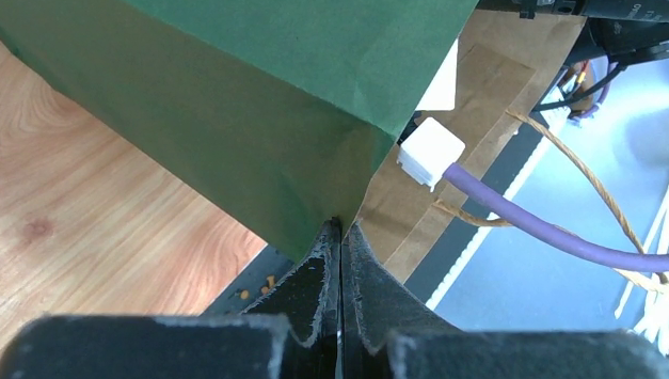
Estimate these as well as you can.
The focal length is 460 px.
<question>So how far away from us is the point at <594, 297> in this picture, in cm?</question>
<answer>56.8 cm</answer>
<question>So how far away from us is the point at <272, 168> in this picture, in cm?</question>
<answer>14.3 cm</answer>
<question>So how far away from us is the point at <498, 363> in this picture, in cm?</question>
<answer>3.3 cm</answer>
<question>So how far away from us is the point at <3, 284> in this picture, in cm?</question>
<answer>27.8 cm</answer>
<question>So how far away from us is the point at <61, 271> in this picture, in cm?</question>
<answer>29.2 cm</answer>
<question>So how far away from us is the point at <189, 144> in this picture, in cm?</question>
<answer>17.4 cm</answer>
